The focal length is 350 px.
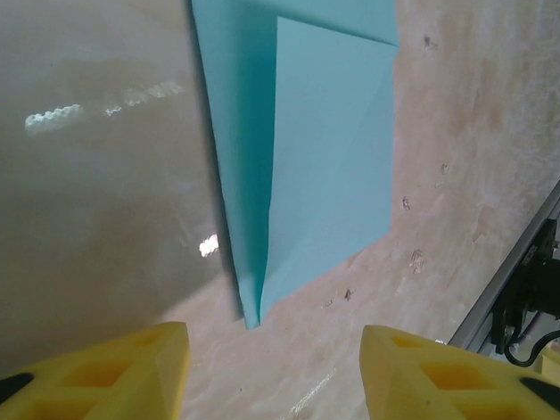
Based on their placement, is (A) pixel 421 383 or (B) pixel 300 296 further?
(B) pixel 300 296

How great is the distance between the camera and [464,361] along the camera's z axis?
7.0cm

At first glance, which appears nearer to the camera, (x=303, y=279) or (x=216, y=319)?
(x=216, y=319)

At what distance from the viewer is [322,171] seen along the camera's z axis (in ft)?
0.412

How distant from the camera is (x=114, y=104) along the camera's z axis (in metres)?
0.079

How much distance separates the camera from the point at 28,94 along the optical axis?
68 millimetres

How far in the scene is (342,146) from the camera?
0.130 meters

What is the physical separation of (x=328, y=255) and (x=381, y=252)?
43 millimetres

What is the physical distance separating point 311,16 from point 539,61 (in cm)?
29.8

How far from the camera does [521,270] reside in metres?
0.377

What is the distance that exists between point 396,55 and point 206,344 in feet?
0.460

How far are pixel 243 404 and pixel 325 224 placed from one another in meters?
0.074

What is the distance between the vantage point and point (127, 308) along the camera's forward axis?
90 millimetres

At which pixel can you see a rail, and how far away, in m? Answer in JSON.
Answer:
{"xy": [498, 286], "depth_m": 0.349}

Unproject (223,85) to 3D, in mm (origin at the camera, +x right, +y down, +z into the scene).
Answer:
(-16, -35, 98)

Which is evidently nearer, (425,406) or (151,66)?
(425,406)

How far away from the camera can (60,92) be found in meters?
0.072

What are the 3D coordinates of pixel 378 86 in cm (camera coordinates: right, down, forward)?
(3.9, -4.9, 14.0)
